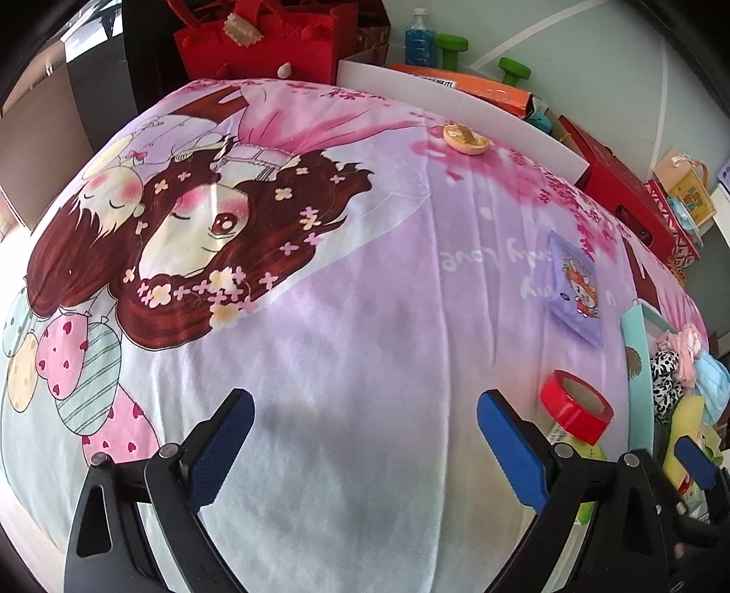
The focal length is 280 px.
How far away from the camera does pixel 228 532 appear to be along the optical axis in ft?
0.302

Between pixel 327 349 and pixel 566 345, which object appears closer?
pixel 327 349

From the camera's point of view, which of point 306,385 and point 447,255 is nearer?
point 306,385

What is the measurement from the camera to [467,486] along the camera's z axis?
118 mm

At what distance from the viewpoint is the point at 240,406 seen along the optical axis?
100 millimetres

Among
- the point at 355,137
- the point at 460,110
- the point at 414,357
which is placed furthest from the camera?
the point at 460,110

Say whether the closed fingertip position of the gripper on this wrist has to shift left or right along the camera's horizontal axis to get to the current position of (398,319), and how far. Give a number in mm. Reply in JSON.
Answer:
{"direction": "right", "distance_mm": 19}

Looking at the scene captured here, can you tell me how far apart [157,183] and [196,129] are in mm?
85

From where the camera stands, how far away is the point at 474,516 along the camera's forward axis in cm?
11.1

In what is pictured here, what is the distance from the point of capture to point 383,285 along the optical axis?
16.0cm

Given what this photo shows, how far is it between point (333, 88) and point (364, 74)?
0.056 m

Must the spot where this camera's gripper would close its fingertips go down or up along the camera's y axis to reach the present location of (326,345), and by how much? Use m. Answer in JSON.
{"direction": "up", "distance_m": 0.019}

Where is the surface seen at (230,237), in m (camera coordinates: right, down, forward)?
(-0.084, -0.048, 0.158)

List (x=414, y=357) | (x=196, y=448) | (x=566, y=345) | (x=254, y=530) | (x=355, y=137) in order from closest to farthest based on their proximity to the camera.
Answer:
(x=196, y=448)
(x=254, y=530)
(x=414, y=357)
(x=566, y=345)
(x=355, y=137)

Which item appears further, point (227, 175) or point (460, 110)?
point (460, 110)

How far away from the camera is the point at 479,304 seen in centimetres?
16.7

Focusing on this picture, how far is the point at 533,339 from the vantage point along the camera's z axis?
164 millimetres

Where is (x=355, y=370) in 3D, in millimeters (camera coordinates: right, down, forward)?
(-4, 28, 136)

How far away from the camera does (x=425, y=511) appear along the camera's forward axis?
11.1cm

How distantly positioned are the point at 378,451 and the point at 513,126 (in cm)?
42.6

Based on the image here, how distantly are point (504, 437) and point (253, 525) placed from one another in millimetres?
116

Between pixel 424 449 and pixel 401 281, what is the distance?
0.308 ft

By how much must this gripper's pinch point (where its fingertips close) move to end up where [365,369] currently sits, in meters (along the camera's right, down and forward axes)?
(0.001, -0.007, 0.007)

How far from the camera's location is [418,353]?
146 mm

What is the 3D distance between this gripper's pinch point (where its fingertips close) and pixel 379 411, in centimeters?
1.4

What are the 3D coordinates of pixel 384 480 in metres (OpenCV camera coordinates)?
(0.010, 0.078, 0.116)

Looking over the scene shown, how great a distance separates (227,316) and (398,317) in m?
0.093
